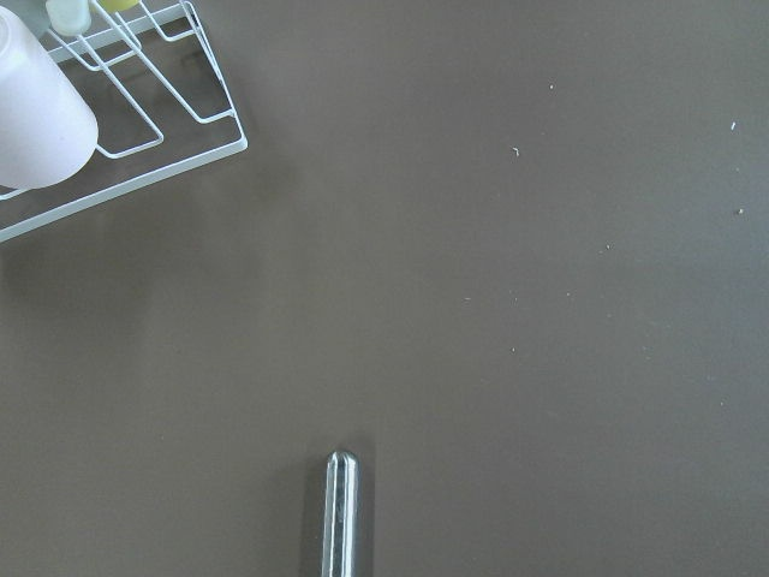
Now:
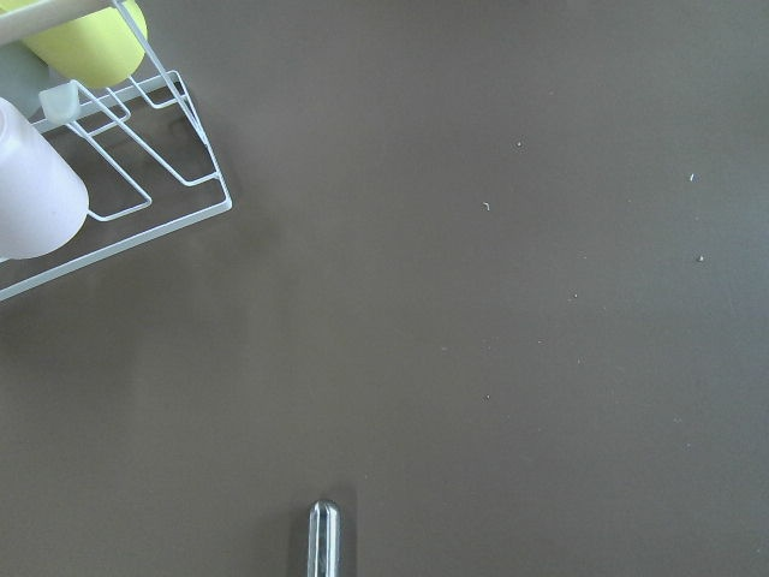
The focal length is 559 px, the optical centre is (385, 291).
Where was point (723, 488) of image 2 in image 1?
[755, 448]
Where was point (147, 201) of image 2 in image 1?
[159, 138]
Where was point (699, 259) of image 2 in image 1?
[739, 211]
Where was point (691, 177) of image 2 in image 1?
[732, 126]
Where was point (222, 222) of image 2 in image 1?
[237, 163]
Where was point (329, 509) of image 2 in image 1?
[348, 459]
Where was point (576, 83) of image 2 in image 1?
[613, 23]
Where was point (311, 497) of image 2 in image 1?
[329, 446]
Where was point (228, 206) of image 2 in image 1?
[244, 145]
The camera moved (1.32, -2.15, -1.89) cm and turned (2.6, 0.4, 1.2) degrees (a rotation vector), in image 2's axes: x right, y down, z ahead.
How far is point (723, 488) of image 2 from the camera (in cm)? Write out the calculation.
Match in image 1: (755, 448)
Lens distortion: small
With the camera's turn undone = (755, 448) rotated by (-2.6, -0.4, -1.2) degrees = (758, 467)
Disparity in x = 758 - 723 = 35 px
Pixels from centre = 758 - 385 = 373 px
Depth = (focal length × move right - pixels from centre × move ahead) / disparity = (559 × 1.32 - 373 × (-1.89)) / 35 = (737.88 - (-704.97)) / 35 = 1442.85 / 35 = 41.2 cm
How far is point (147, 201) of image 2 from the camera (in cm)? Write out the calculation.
Match in image 1: (159, 138)
Lens distortion: small
With the camera's turn undone = (159, 138) rotated by (-2.6, -0.4, -1.2) degrees = (154, 169)
Disparity in y = 169 - 201 = -32 px
Pixels from centre = 169 - 291 = -122 px
Depth = (focal length × move down - pixels from centre × move ahead) / disparity = (559 × (-2.15) - (-122) × (-1.89)) / (-32) = (-1201.85 - 230.58) / (-32) = -1432.43 / (-32) = 44.8 cm
